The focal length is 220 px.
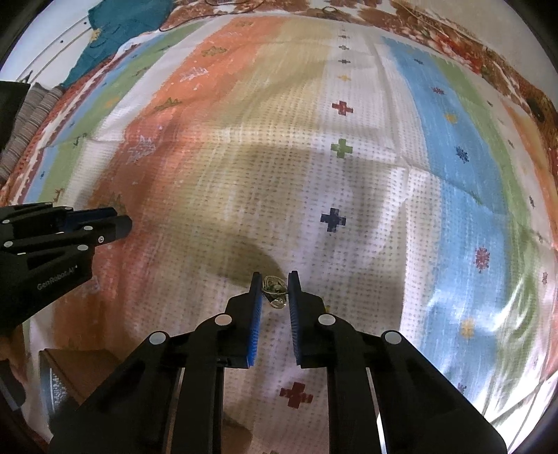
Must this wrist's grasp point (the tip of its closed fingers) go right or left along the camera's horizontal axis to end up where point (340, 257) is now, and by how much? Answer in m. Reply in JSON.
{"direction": "right", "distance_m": 0.037}

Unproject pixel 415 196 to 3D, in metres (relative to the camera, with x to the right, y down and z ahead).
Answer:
(0.101, -0.024, 0.134)

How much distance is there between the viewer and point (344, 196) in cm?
13.9

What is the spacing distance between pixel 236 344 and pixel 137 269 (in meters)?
0.115

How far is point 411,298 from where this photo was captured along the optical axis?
0.374 ft

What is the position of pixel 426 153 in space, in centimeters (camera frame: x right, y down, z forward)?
(13.3, -6.7, 15.0)

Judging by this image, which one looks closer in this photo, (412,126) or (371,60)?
(412,126)

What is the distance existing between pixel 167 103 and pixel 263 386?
28.2 centimetres

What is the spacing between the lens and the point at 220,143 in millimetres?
164

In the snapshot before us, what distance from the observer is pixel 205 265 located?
0.434 ft

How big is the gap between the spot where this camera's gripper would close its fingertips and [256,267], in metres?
0.019

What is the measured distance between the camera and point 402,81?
0.631 ft

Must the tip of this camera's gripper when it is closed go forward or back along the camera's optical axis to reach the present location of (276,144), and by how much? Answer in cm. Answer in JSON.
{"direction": "forward", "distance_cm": 2.8}

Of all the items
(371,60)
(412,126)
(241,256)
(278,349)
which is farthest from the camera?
(371,60)

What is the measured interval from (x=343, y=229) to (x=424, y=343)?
0.328ft

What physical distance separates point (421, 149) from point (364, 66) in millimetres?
149

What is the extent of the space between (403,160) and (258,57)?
22.2 cm

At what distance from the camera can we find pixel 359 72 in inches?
7.66

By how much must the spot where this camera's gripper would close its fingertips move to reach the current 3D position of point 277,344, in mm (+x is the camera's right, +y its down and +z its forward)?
(-2, 31, -16)

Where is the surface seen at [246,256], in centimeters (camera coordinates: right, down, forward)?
(-2.0, 1.7, 13.2)

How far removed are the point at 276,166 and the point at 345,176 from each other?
0.162ft

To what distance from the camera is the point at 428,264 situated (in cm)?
12.0

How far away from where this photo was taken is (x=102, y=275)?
13.1 centimetres

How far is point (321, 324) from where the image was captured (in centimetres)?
7.3

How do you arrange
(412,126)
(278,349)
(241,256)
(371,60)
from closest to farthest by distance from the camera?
(278,349)
(241,256)
(412,126)
(371,60)

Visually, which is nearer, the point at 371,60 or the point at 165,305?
the point at 165,305

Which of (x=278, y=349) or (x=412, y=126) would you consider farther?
(x=412, y=126)
